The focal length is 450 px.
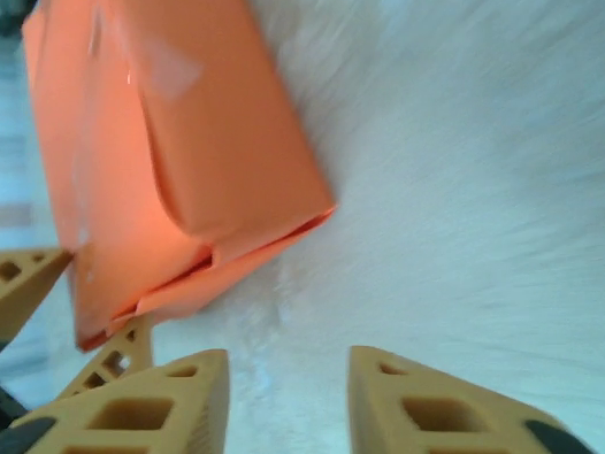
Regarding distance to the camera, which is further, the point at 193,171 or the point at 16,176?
the point at 16,176

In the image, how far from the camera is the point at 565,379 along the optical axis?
0.129 meters

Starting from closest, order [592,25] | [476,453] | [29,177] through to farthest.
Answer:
[476,453] < [592,25] < [29,177]

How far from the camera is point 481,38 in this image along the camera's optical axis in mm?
135

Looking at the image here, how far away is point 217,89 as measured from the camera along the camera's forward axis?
16.9 centimetres

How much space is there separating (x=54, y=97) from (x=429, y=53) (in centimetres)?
19.1

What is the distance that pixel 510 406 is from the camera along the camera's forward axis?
0.229ft

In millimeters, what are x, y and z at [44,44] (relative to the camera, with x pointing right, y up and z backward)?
(-141, 100, -237)

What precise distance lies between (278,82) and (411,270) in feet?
0.330

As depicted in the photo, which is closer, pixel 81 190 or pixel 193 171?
pixel 193 171

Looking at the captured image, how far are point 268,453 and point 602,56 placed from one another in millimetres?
225

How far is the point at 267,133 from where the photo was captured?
17.6cm

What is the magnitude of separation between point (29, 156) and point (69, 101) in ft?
1.695

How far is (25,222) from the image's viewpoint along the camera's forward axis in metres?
0.683

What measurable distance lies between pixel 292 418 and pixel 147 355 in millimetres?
76

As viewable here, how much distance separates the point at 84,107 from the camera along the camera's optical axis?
7.57 inches

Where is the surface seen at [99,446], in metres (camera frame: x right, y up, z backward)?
(-0.027, -0.029, -0.060)

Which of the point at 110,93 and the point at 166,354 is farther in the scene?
the point at 166,354

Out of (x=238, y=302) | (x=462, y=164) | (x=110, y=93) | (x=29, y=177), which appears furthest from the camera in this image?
(x=29, y=177)

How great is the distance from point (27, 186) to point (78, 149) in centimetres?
58.2

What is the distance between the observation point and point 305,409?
214 millimetres

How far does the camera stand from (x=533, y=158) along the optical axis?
0.421ft

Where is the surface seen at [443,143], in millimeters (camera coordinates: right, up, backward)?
(46, 28, -148)
